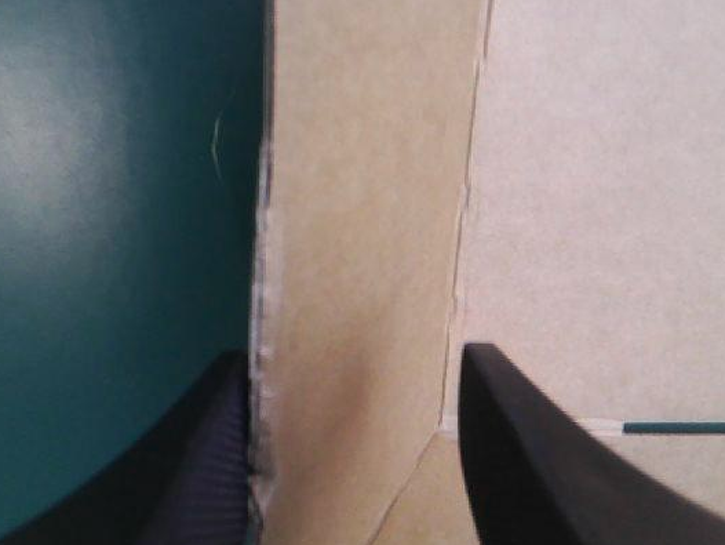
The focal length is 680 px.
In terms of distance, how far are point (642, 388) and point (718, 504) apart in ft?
0.198

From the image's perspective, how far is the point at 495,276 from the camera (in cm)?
21.0

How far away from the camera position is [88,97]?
17.9 centimetres

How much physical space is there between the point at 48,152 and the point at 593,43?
152 millimetres

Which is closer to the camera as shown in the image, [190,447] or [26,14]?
[190,447]

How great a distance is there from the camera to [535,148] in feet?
0.639

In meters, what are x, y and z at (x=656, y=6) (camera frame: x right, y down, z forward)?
(0.079, -0.072, 0.182)

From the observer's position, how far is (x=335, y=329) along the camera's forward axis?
0.426ft

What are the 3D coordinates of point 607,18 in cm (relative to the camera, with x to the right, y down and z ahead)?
(6.6, -6.9, 18.2)

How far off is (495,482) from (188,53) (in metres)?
0.134

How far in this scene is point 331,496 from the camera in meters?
0.145

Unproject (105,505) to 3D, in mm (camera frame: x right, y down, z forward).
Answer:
(-27, 24, 74)

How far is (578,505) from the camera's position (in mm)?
73

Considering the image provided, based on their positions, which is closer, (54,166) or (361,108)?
(361,108)

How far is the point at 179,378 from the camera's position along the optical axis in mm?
216

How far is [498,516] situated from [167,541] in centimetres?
4.9

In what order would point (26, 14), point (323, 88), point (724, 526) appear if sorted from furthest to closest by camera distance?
point (26, 14) → point (323, 88) → point (724, 526)

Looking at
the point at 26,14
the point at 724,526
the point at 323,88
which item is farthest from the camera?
the point at 26,14

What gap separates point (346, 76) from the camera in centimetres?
11.3

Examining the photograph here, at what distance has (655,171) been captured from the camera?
0.200 m

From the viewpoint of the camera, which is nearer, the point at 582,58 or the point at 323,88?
the point at 323,88

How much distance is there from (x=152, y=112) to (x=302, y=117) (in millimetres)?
95

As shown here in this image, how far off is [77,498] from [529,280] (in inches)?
6.29
